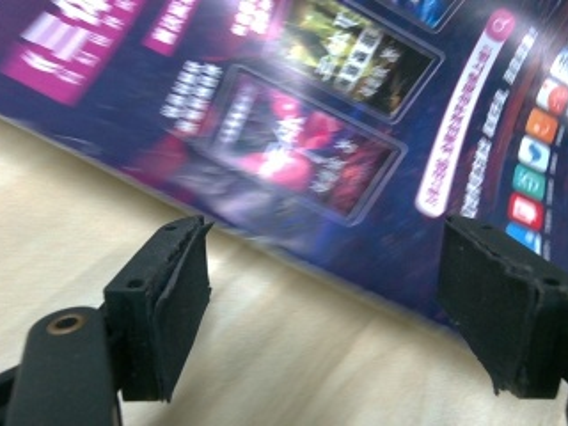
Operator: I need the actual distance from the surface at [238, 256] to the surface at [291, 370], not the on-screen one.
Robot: They're about 3.8 cm apart.
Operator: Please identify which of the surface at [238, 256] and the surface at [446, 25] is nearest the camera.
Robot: It's the surface at [238, 256].
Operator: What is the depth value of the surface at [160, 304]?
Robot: I'd say 6.7 cm.
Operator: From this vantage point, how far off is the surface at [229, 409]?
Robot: Its depth is about 10.4 cm.
